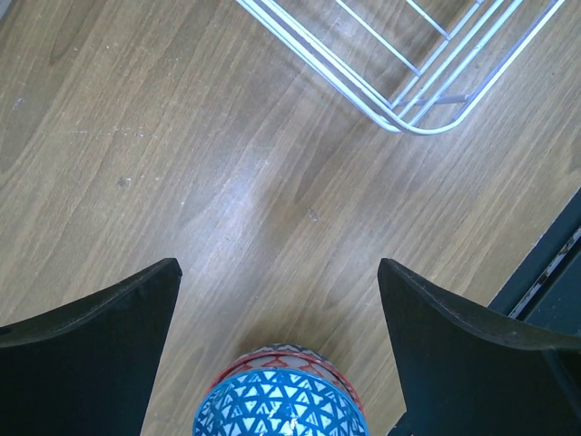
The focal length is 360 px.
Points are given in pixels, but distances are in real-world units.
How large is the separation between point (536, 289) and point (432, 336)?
0.265 meters

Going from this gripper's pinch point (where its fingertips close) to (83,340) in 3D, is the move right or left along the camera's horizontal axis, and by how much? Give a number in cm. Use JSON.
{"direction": "left", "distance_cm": 4.3}

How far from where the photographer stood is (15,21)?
267 millimetres

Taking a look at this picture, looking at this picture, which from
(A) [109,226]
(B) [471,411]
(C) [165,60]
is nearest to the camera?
(B) [471,411]

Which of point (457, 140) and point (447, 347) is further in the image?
point (457, 140)

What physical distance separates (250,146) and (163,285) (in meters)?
0.167

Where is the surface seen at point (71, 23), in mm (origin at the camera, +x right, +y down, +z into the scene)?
(-168, -151, 266)

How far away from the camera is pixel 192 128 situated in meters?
0.275

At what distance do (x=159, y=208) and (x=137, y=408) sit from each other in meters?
0.197

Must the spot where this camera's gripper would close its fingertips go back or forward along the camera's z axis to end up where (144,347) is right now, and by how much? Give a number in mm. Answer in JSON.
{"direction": "back", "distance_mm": 34}

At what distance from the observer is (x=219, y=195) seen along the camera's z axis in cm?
28.3

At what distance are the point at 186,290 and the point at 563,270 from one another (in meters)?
0.311

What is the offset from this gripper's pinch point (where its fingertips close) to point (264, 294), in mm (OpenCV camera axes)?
(-17, 41, 145)

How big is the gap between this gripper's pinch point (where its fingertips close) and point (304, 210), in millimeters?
137

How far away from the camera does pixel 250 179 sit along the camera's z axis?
0.919 feet

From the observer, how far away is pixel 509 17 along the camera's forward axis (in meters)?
0.258

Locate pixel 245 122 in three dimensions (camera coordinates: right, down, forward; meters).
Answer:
(-0.036, -0.077, 0.274)

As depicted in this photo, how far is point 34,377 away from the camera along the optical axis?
6.7cm

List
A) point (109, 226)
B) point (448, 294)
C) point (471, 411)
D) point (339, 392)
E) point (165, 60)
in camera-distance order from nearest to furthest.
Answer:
point (471, 411) < point (448, 294) < point (339, 392) < point (165, 60) < point (109, 226)

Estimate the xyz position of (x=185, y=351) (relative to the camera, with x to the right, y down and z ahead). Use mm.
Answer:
(-92, 111, 304)

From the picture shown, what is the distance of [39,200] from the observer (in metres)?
0.287

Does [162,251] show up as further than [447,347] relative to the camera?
Yes

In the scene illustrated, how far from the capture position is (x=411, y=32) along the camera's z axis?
26.1 centimetres

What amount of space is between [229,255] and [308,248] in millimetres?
65

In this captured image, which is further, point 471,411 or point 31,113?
point 31,113

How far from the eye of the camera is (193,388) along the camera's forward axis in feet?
1.012

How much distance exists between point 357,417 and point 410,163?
0.184 meters
